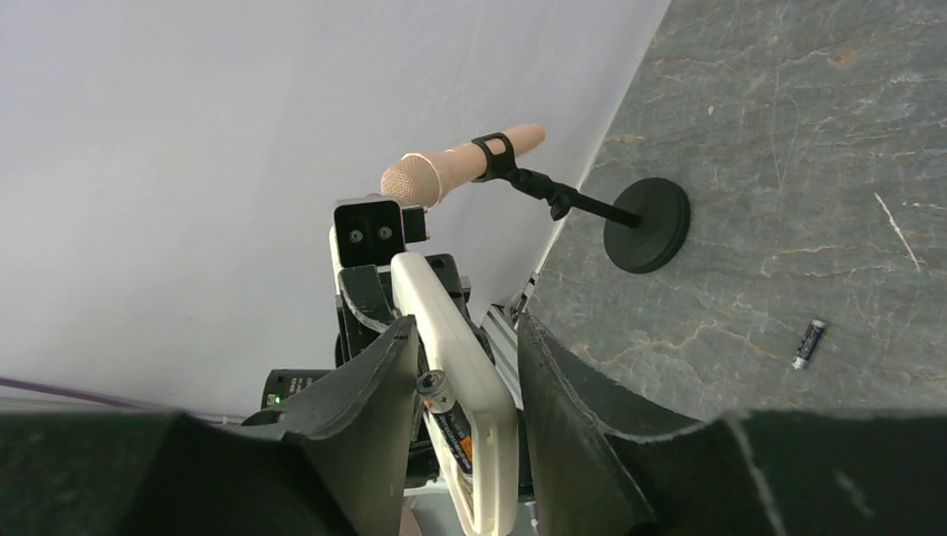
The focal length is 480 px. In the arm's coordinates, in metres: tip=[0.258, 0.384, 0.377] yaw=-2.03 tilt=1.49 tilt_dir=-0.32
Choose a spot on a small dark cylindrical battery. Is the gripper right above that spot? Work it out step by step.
Small dark cylindrical battery: at (816, 326)
Going straight down, the gripper lands at: (927, 442)
Offset right in the image ≈ -0.032 m
Offset up in the image ≈ 0.092 m
Image right, in the arm's axes = (cos(yaw), sin(yaw)) = (cos(-2.03), sin(-2.03)) = (-0.443, -0.896)
Image up, in the arm's axes = (-sin(yaw), cos(yaw)) = (0.896, -0.443)
Move = offset right × image right + offset up × image up = -0.032 × (-0.443, -0.896) + 0.092 × (0.896, -0.443) = (0.097, -0.012) m
Target = tip + move = (0.258, 0.384) + (0.097, -0.012) = (0.355, 0.372) m
Length of the move = √(0.097² + (-0.012)²) = 0.098 m
Lined up (within 0.02 m)? 0.098 ≥ 0.02, so no
